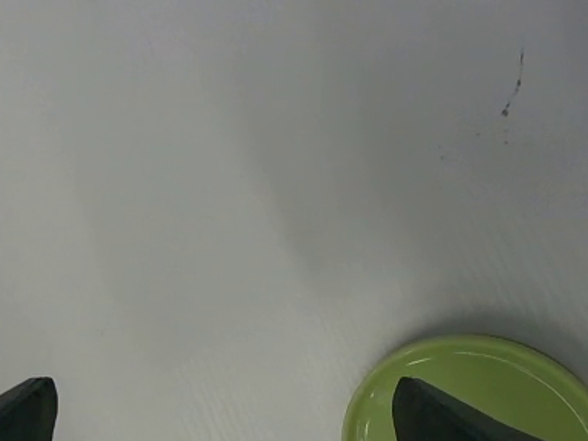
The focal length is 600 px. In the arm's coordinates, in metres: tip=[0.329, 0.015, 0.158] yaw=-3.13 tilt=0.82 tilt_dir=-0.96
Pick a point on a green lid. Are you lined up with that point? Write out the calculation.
Green lid: pixel (510, 382)
Going straight down, the gripper lands at: (393, 290)
Gap right in the picture ≈ 0.053 m
Gap up in the picture ≈ -0.032 m
Picture right, in the arm's axes = (cos(yaw), sin(yaw)) = (cos(-3.13), sin(-3.13)) = (-1.000, -0.012)
Picture up, in the arm's axes = (-sin(yaw), cos(yaw)) = (0.012, -1.000)
Move = gap right × picture right + gap up × picture up = 0.053 × (-1.000, -0.012) + (-0.032) × (0.012, -1.000) = (-0.053, 0.031) m
Target = tip + move = (0.329, 0.015) + (-0.053, 0.031) = (0.276, 0.046) m
Length of the move = √((-0.053)² + 0.031²) = 0.061 m
Lined up (within 0.02 m)? 0.061 ≥ 0.02, so no
